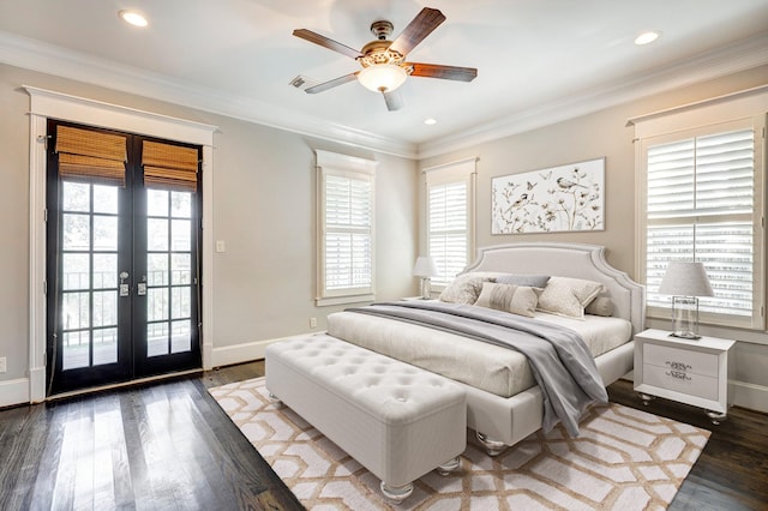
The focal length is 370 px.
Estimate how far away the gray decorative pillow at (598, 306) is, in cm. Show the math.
Opposite edges: (585, 308), (614, 308)
Physical size ≈ 27.8 cm
Apparent size = 614 − 585 = 29 px
Depth = focal length × physical size / apparent size = 370 × 27.8 / 29 = 354.7 cm
